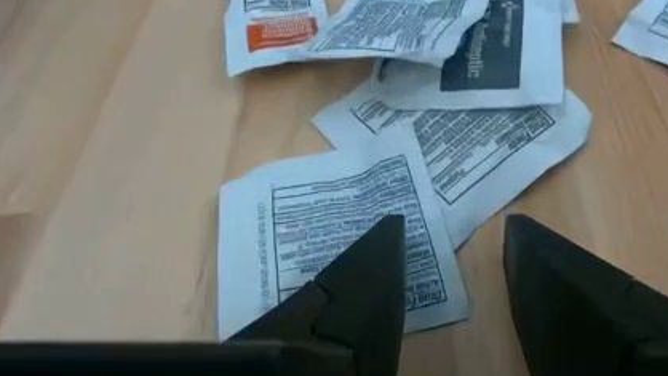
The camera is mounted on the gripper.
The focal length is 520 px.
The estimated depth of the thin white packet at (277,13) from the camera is 16.9 cm.
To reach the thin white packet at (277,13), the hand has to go left.
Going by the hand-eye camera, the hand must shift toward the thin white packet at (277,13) up.
